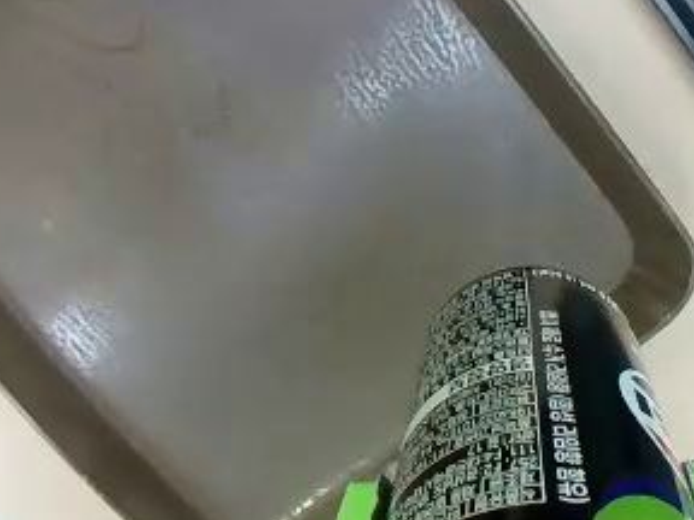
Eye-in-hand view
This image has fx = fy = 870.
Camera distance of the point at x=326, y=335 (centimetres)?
39.4 centimetres
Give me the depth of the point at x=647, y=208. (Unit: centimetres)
35.5 centimetres
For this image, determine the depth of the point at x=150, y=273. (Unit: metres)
0.393 metres
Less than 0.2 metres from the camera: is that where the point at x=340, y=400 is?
no
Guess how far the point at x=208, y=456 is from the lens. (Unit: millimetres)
419 millimetres
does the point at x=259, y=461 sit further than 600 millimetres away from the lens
no
